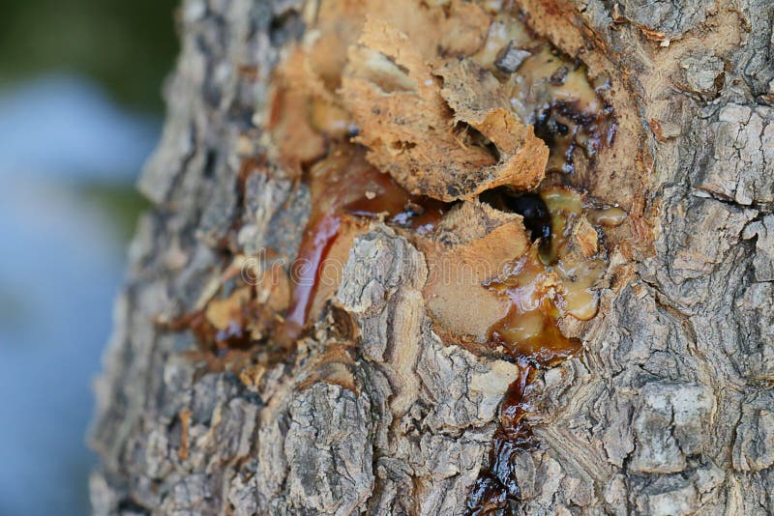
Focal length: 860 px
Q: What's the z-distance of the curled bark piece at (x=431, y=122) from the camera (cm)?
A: ~15.7cm
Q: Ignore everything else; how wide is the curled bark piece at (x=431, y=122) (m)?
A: ~0.025m
